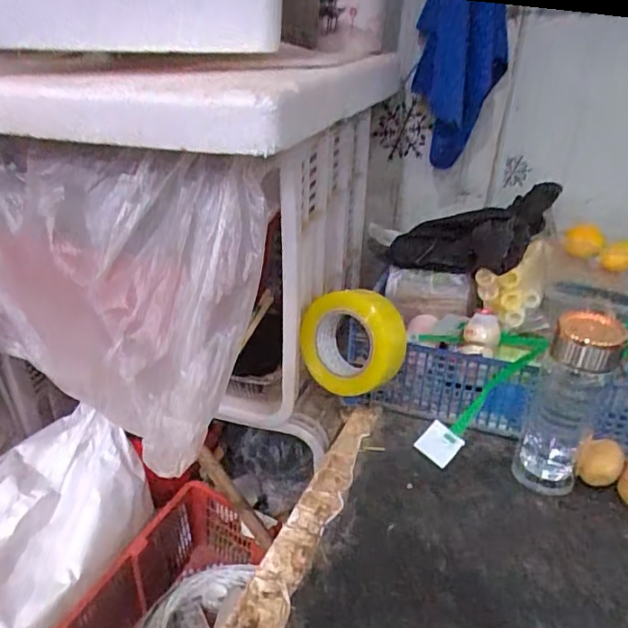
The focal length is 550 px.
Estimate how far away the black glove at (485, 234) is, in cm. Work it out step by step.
Edge pixels: (385, 256), (558, 198)
Physical size: about 24.0 cm
Size in pixels = sqrt((558 - 385)^2 + (256 - 198)^2) = 182 px
Depth = focal length * physical size / size in pixels = 550 * 24.0 / 182 = 72.5 cm
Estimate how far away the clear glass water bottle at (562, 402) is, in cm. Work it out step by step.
Edge pixels: (599, 313), (535, 492)
Physical size: about 19.9 cm
Size in pixels = sqrt((599 - 535)^2 + (492 - 313)^2) = 190 px
Depth = focal length * physical size / size in pixels = 550 * 19.9 / 190 = 57.6 cm
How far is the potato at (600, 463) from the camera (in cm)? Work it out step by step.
Edge pixels: (576, 462), (625, 462)
Physical size: about 5.4 cm
Size in pixels = 625 - 576 = 49 px
Depth = focal length * physical size / size in pixels = 550 * 5.4 / 49 = 60.6 cm
